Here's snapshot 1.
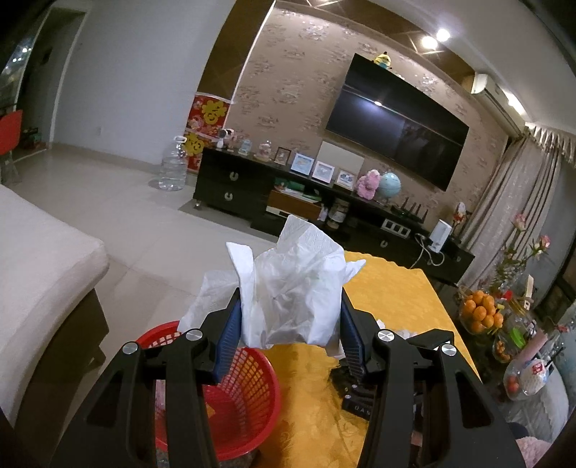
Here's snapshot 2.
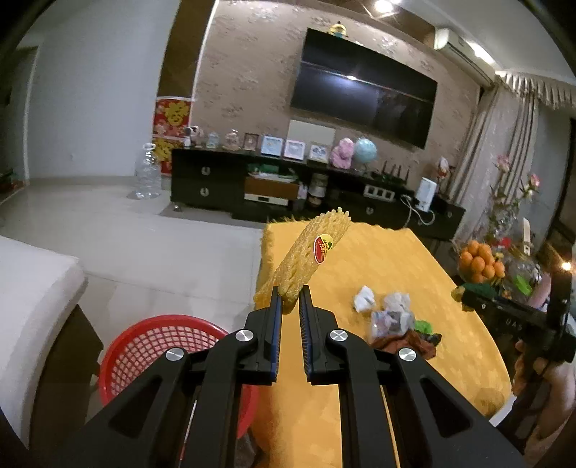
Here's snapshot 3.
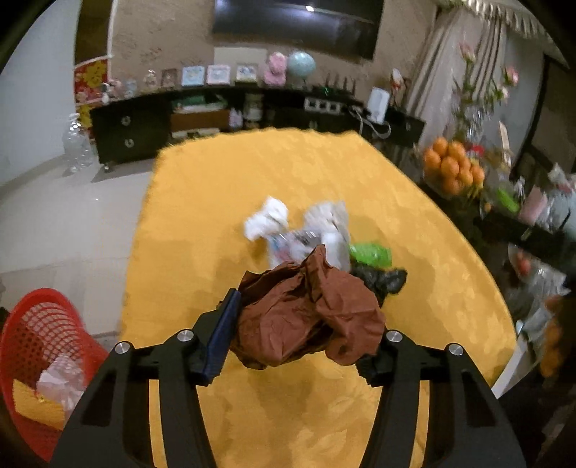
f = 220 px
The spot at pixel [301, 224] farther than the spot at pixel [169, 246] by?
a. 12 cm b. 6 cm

b

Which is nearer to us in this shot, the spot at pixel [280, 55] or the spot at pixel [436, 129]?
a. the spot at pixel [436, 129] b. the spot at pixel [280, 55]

b

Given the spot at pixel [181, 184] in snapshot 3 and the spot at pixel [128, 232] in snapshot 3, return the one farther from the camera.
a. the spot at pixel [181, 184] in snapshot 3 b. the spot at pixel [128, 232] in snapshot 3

b

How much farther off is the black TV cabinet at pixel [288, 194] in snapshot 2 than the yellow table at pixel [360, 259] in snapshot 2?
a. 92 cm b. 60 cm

a

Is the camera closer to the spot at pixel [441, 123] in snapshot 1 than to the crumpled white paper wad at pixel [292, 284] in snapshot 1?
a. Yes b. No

b

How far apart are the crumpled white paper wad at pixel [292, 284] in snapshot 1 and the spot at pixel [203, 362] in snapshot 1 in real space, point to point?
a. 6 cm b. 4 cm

a

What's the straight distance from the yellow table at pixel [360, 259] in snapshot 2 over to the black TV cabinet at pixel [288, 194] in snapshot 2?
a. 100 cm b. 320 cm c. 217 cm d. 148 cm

a

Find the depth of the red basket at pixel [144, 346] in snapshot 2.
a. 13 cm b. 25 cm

b

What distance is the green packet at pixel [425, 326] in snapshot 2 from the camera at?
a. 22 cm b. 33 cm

b

